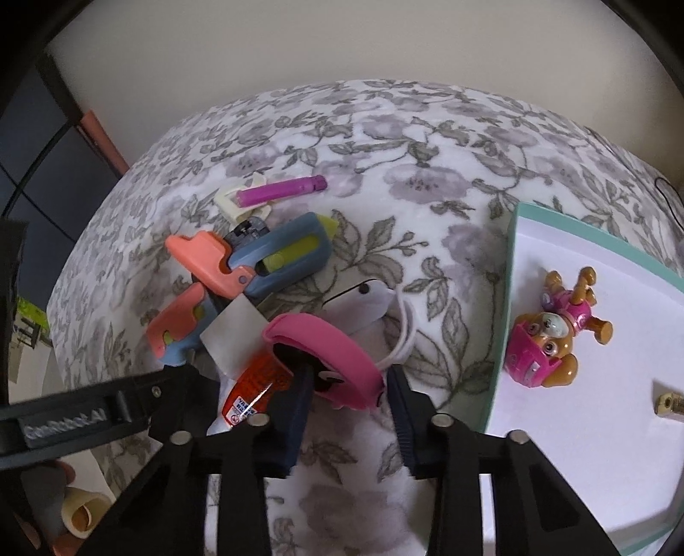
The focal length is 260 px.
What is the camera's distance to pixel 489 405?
0.344 ft

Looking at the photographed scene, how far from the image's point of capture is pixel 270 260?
0.17 metres

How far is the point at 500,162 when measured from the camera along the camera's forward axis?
0.20 metres

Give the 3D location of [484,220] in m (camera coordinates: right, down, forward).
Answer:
(0.107, -0.063, 0.177)

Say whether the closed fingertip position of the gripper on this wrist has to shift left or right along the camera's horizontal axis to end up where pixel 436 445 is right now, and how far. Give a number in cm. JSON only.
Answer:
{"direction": "right", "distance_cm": 2.7}

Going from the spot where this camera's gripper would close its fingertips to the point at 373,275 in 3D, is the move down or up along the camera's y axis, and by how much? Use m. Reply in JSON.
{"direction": "up", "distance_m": 0.054}

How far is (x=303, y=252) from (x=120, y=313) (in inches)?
9.64

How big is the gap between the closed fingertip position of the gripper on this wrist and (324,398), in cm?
3.1

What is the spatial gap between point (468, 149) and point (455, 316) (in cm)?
18.4

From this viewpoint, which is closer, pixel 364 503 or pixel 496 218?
pixel 364 503

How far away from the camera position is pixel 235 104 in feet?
1.47

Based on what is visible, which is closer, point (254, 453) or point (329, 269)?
point (254, 453)

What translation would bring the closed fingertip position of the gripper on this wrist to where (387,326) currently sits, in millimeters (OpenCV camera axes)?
(24, -21, 30)

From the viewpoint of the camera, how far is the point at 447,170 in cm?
20.7

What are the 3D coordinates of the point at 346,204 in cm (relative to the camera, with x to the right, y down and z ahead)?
(0.0, -8.1, 21.0)

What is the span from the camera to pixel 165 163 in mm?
387

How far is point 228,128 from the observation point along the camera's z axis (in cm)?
36.9

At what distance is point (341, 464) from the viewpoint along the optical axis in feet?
0.42

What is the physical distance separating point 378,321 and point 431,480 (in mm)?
102

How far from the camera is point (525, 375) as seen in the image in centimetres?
10.3

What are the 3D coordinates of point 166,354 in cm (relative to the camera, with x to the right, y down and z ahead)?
(-13.9, 4.1, 16.5)

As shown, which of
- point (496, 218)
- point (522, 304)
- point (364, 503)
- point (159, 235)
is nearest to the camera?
point (364, 503)

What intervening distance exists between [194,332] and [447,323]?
0.17m

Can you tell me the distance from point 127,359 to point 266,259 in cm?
19.0

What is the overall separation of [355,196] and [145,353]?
0.24 meters

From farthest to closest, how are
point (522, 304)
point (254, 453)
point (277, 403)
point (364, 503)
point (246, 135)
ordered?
point (246, 135) → point (522, 304) → point (364, 503) → point (277, 403) → point (254, 453)
